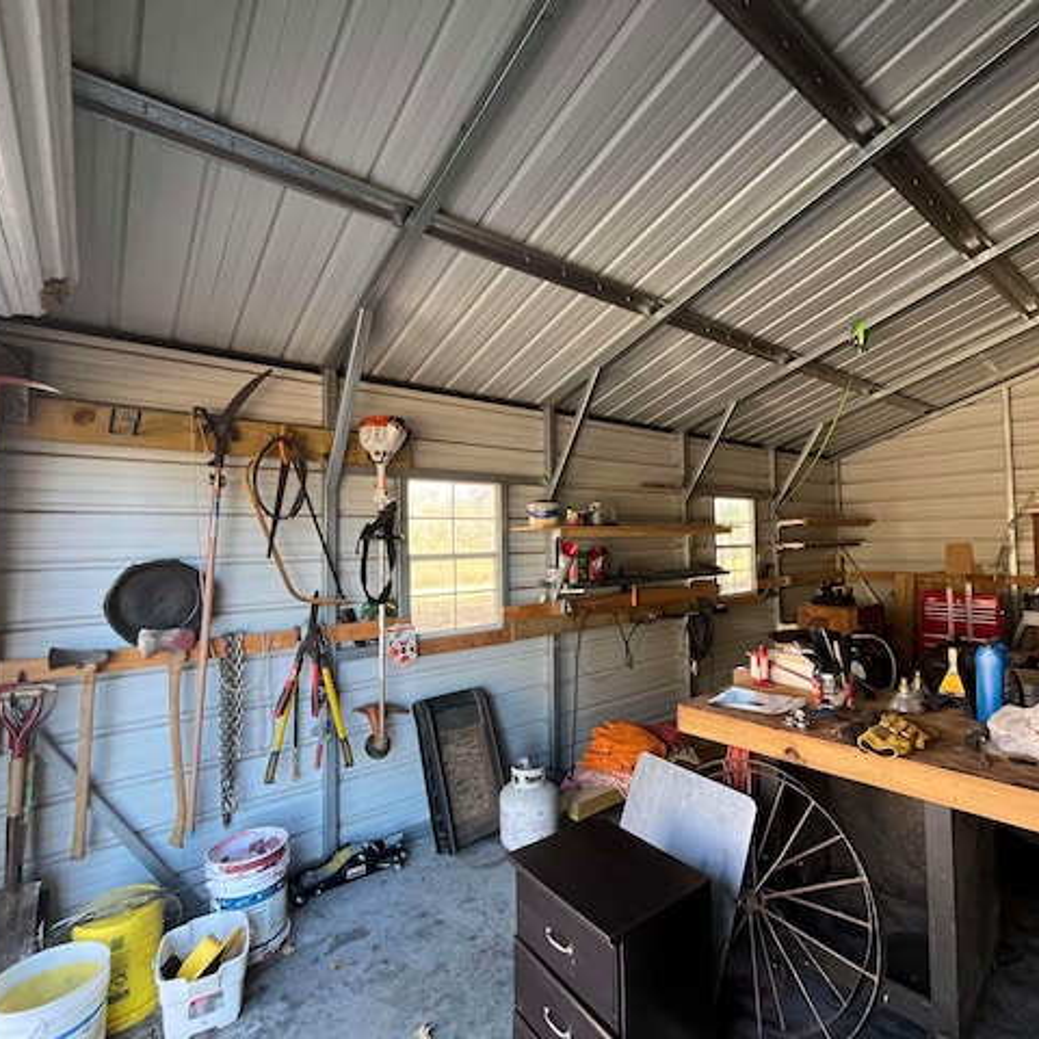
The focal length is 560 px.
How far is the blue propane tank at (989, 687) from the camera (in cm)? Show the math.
Endpoints: (985, 642), (985, 723)
Physical size ~ 27.2 cm
Size in pixels = 723 - 642 = 81 px
Depth = focal length * physical size / size in pixels = 560 * 27.2 / 81 = 188.0 cm
